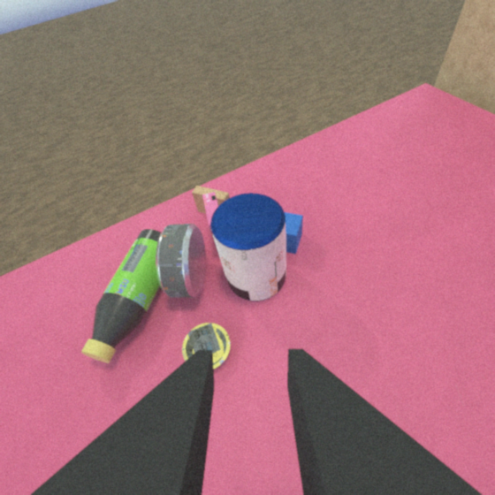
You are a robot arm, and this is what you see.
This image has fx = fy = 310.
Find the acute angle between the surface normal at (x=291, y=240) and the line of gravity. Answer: approx. 90 deg
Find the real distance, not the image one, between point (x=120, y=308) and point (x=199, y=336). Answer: approx. 9 centimeters
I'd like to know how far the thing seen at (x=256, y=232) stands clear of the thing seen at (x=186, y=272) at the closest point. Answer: approx. 3 centimeters
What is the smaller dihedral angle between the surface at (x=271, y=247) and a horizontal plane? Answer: approx. 90 deg
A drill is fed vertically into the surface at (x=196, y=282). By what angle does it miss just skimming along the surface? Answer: approx. 0 deg
